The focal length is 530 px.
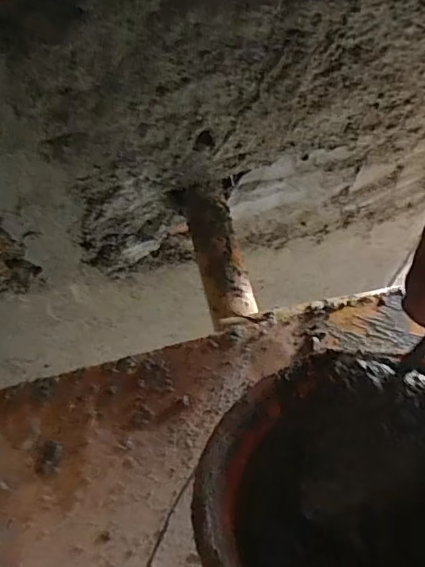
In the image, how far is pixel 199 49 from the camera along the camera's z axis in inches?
19.29

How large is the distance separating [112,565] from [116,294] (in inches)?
19.64

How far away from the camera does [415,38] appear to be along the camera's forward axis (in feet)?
1.776

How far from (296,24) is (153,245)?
1.314 feet

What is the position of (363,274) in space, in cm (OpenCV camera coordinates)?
(31.8, -2.0, 111.6)

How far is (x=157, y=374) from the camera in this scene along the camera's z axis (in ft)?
1.831

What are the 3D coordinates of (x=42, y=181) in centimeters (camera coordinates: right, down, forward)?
(-19.4, -11.8, 60.6)

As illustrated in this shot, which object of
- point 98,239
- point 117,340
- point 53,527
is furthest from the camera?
point 117,340

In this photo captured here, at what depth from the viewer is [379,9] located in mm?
500

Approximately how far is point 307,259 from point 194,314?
0.261 m

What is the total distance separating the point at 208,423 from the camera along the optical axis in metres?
0.536

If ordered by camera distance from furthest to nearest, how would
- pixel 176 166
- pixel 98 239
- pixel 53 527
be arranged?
pixel 98 239 → pixel 176 166 → pixel 53 527

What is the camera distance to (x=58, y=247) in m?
0.740

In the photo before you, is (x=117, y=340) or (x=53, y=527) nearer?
(x=53, y=527)

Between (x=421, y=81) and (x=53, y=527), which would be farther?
(x=421, y=81)

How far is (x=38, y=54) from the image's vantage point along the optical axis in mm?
451

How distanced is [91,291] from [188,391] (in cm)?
39.6

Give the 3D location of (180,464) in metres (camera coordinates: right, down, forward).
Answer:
(-0.031, 0.175, 0.524)

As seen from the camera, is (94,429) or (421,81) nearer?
(94,429)

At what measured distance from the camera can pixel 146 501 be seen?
1.681 ft

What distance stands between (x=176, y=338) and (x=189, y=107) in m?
0.721

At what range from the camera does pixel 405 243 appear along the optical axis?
1.016m

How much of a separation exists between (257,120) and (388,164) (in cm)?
25.6
